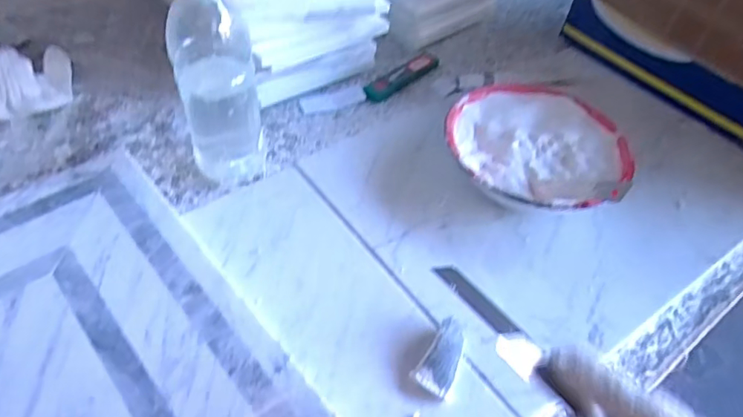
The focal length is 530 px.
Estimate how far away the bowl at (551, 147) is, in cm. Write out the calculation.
Opposite edges: (446, 142), (632, 154)
Physical span across the view ≈ 17.8 cm
Span in pixels = √((632 − 446)² + (154 − 142)²) = 186 px
Depth = focal length × physical span ÷ span in pixels = 530 × 17.8 ÷ 186 = 50.7 cm
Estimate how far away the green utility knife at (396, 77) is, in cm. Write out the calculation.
Opposite edges: (366, 98), (434, 55)
Physical span across the view ≈ 9.5 cm
Span in pixels = √((434 − 366)² + (98 − 55)²) = 80 px
Depth = focal length × physical span ÷ span in pixels = 530 × 9.5 ÷ 80 = 62.9 cm
